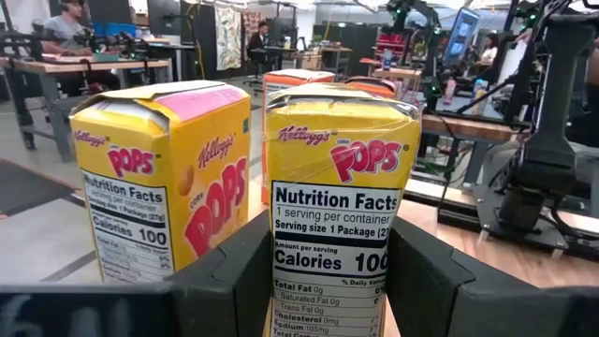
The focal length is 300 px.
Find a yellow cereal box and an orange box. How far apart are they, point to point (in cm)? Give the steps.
Yellow cereal box: at (161, 135), depth ≈ 9.7 cm
Orange box: at (285, 79), depth ≈ 24.5 cm
Difference in the image plane ≈ 7.1 cm
Depth difference = 24.5 - 9.7 = 14.8 cm
Straight-line distance = sqrt(difference in the image plane^2 + depth difference^2) = sqrt(7.1^2 + 14.8^2) = 16.4 cm
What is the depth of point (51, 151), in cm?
293.6
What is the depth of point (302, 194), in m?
0.079
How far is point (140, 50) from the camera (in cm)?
338.5
